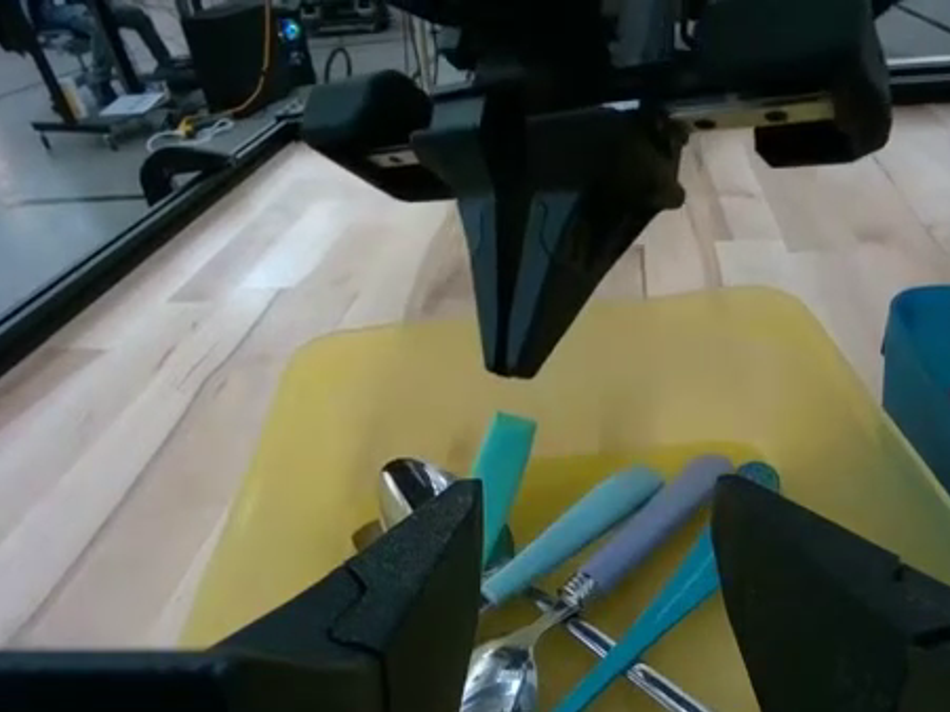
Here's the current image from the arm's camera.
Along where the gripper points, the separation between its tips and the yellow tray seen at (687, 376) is 15 cm.
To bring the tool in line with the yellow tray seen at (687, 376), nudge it right.
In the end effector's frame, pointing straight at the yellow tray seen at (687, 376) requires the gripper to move down.
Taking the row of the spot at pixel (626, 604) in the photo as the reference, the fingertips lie above it.
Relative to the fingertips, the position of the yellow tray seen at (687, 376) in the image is higher.
